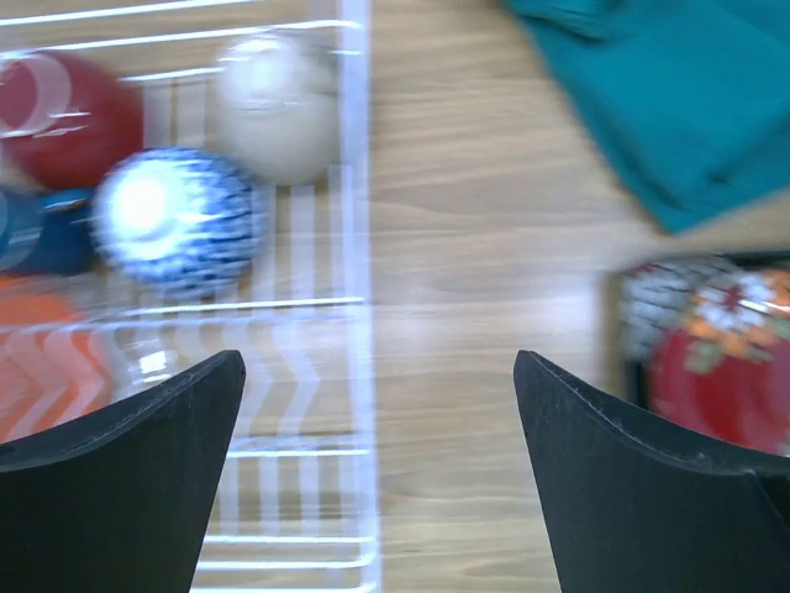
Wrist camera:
**Is the red cup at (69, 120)'s pixel x-coordinate greater than half the image width?**
no

**Suppose a robot drags the red cup a little to the right. Relative to the image, is that away from the centre or toward the centre?**
toward the centre

**Would the centre of the photo get closer to the blue-and-white bowl at (179, 213) if the blue-and-white bowl at (179, 213) were nudged slightly leftward?**
no

